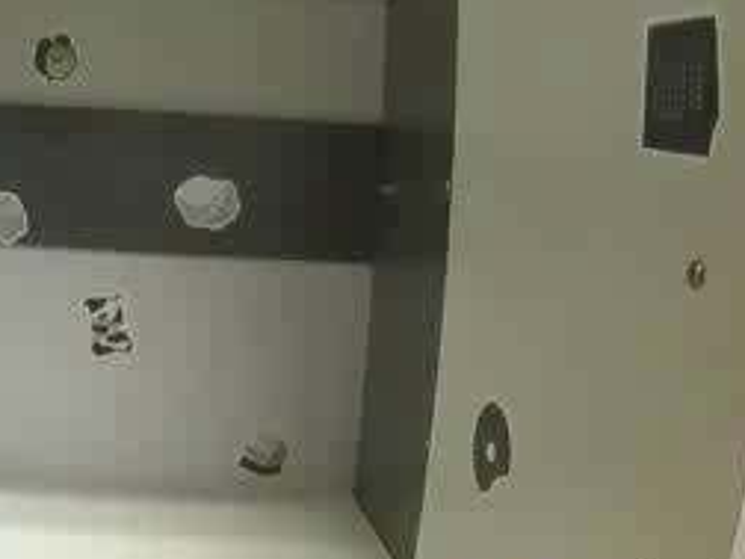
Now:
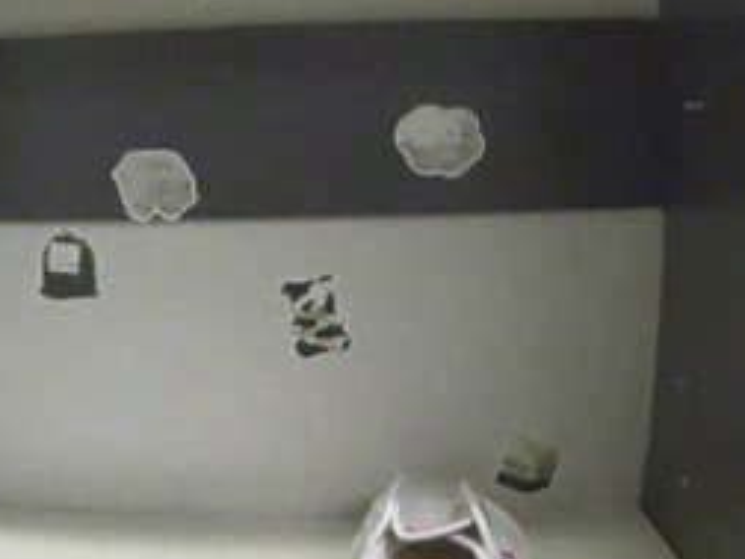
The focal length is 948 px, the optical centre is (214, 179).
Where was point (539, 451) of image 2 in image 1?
[274, 443]
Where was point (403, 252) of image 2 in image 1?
[176, 282]
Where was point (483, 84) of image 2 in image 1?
[244, 164]
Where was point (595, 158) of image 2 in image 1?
[322, 224]
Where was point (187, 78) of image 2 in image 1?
[28, 140]
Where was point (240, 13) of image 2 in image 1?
[74, 97]
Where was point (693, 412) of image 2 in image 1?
[381, 411]
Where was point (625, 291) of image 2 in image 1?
[341, 324]
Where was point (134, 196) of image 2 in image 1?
out of view
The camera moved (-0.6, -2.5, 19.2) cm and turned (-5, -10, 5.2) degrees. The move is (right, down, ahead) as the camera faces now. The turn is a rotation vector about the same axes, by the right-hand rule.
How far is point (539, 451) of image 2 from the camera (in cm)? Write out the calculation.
Same point in image 1: (274, 443)
Lens distortion: too large to triangulate
Depth by eye ≈ 52.4 cm
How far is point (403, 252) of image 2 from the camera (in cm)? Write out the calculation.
Same point in image 1: (176, 282)
Lens distortion: too large to triangulate
Depth by eye ≈ 53.2 cm
